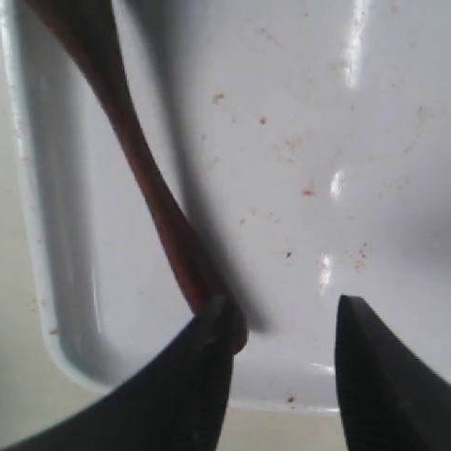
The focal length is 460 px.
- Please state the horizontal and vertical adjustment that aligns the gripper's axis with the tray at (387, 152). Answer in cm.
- Right by 3.4cm / up by 3.5cm
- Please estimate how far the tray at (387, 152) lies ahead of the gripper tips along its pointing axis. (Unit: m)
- 0.048m
